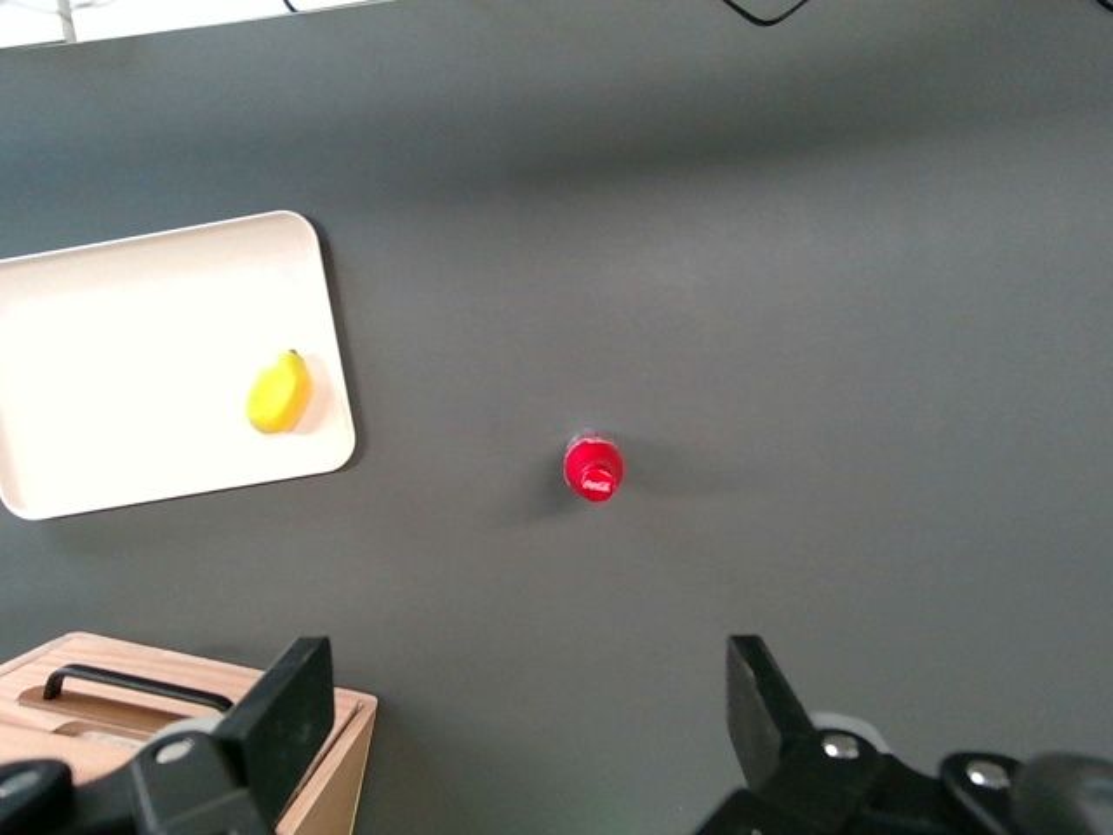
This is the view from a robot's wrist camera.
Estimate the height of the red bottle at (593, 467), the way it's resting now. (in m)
0.155
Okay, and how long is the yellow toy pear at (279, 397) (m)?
0.078
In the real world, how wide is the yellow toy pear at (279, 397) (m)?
0.055
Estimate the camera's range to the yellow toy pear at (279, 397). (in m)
0.655
